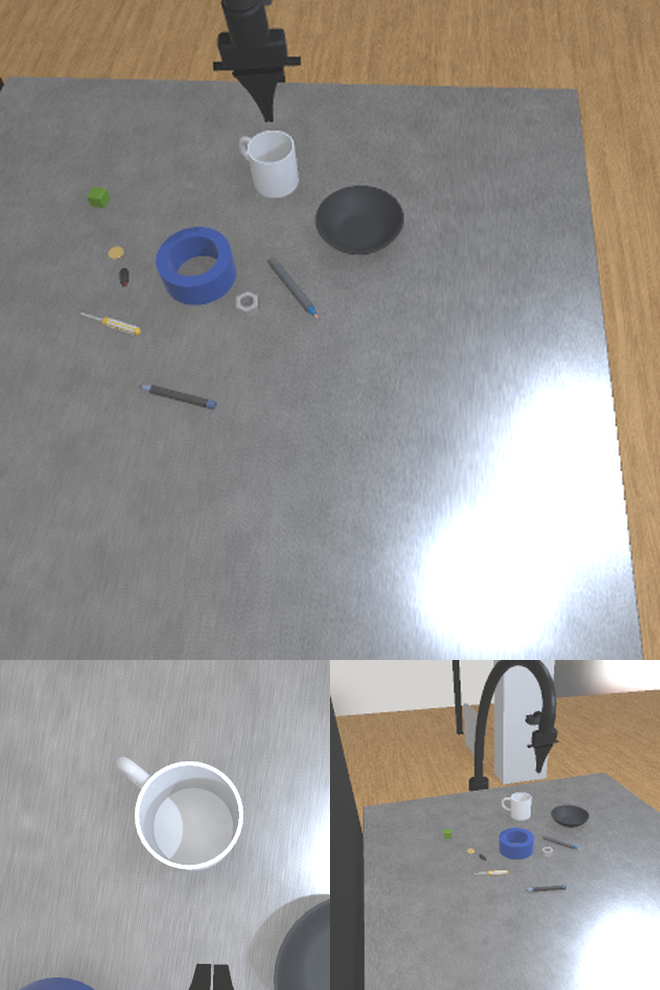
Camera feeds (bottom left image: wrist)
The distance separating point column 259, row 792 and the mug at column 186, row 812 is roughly 68 millimeters.
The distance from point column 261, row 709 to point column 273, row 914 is 185 millimeters.
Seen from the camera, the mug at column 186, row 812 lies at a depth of 360 millimeters.
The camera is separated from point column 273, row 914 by 344 millimeters.
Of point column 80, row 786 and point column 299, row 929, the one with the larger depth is point column 80, row 786.
